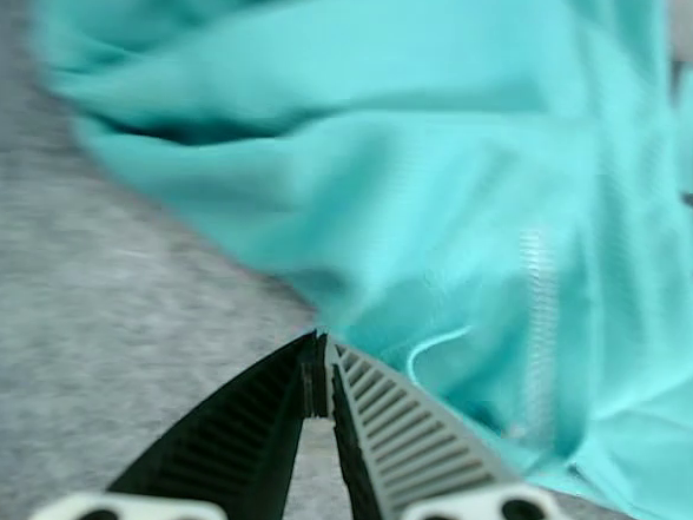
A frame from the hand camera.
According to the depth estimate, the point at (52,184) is 0.146 meters from the camera.
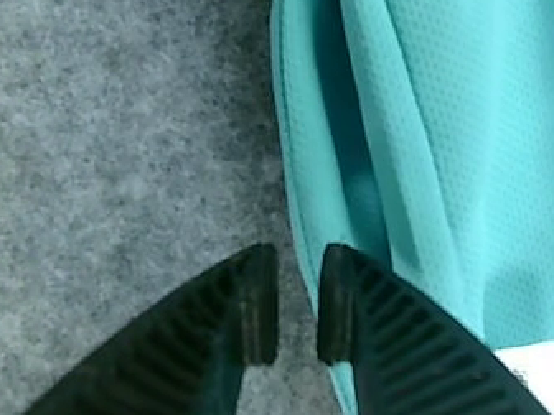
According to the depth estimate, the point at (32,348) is 0.164 meters from the camera.
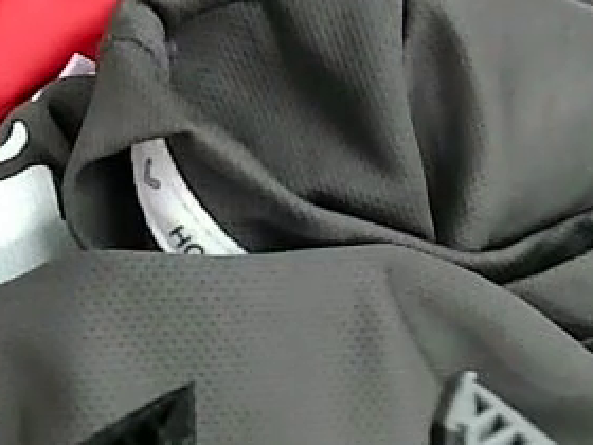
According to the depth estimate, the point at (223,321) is 0.158 meters from the camera.
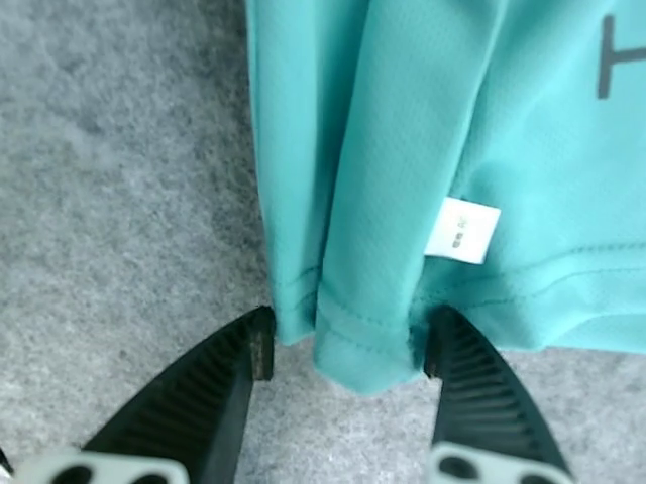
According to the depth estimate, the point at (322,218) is 0.118 meters from the camera.
